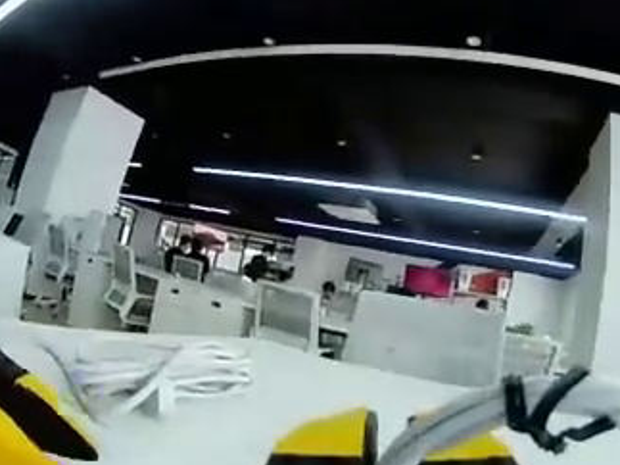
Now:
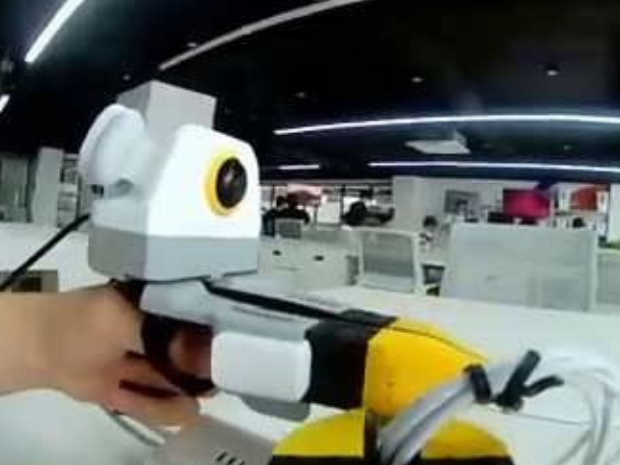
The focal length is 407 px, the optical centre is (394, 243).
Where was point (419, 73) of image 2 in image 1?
[345, 137]
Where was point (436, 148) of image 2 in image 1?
[347, 215]
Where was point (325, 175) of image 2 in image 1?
[232, 222]
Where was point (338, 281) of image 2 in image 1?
[234, 331]
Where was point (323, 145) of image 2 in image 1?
[237, 191]
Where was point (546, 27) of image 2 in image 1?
[478, 112]
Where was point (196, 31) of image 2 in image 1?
[144, 47]
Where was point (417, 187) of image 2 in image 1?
[321, 250]
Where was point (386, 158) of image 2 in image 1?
[295, 216]
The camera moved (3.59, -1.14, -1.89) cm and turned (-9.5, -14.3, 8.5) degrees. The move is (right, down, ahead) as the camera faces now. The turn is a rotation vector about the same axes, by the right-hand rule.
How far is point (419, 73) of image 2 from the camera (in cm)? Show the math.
In image 1: (345, 137)
Lens distortion: too large to triangulate
Depth by eye ≈ 397.6 cm
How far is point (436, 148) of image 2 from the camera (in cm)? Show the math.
In image 1: (347, 215)
Lens distortion: small
Corrected for the turn = (347, 215) rotated by (9.5, 14.3, -8.5) degrees = (440, 145)
Shift in x = 440 - 436 = 4 px, too small to triangulate
Depth by eye ≈ 462.9 cm
